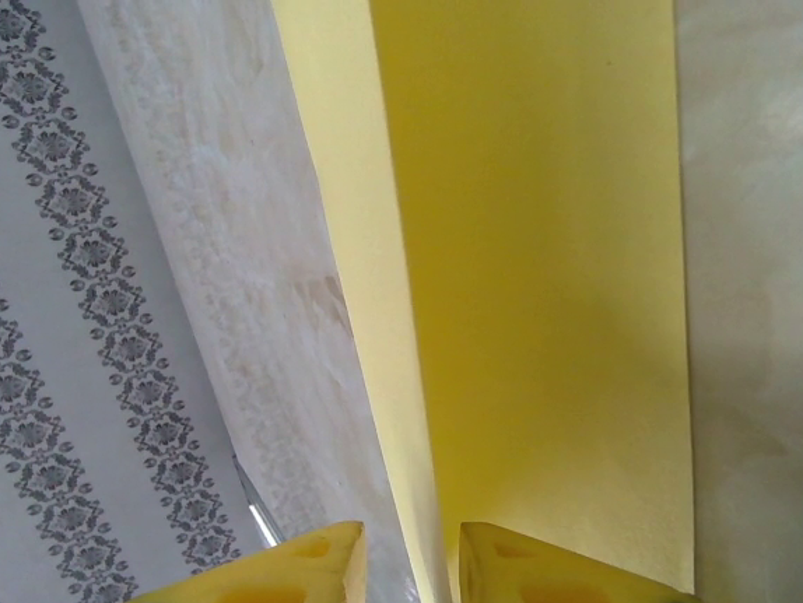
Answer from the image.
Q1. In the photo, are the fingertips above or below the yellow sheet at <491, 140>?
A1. below

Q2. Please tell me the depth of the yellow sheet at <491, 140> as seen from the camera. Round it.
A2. 3 inches

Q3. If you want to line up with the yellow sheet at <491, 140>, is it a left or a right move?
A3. right

